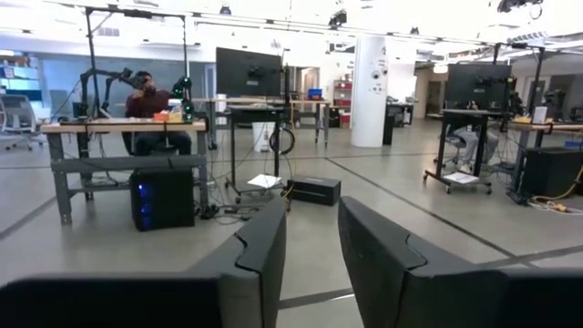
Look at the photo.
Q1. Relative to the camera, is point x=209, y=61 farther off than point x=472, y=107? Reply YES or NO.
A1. YES.

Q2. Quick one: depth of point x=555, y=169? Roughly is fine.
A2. 3.3 m.

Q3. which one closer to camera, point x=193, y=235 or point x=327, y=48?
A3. Point x=193, y=235.

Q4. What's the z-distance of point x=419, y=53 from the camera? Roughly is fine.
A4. 6.2 m.

